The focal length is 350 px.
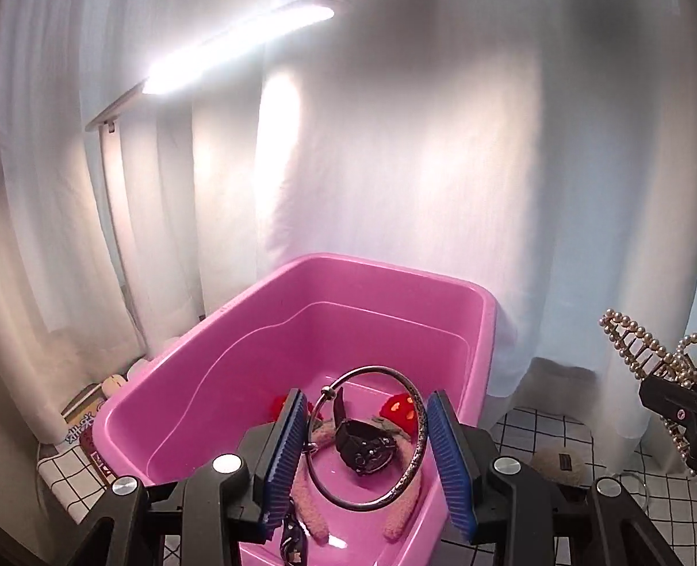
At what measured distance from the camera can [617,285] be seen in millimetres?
337

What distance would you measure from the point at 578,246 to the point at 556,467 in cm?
26.4

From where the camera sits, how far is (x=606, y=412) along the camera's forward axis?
0.34 meters

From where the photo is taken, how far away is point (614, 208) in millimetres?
318

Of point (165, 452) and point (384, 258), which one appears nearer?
point (165, 452)

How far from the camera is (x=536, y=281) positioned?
0.32 meters

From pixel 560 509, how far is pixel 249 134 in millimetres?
514

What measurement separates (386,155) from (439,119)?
0.08 metres

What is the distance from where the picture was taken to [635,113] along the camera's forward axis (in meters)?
0.26

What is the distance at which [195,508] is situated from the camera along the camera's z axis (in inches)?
2.26

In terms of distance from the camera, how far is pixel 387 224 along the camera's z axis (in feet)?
1.48

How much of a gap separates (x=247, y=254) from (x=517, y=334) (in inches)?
16.59

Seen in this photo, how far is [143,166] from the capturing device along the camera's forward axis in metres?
0.43

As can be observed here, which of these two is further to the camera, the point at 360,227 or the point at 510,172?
the point at 360,227

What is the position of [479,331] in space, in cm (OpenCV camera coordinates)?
(12.2, 4.4, 31.0)

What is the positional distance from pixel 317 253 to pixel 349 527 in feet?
1.10

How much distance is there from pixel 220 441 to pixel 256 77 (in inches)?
17.56

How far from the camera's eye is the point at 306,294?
461 mm

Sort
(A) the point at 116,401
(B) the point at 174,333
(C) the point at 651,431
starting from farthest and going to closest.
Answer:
(B) the point at 174,333, (C) the point at 651,431, (A) the point at 116,401

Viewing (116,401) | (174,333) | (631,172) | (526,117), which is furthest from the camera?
(174,333)

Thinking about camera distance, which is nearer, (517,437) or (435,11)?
(435,11)

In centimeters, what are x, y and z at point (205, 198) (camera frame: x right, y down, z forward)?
(-21.5, -12.9, 48.8)

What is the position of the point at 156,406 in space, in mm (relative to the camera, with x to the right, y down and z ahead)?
(-167, 102, 257)
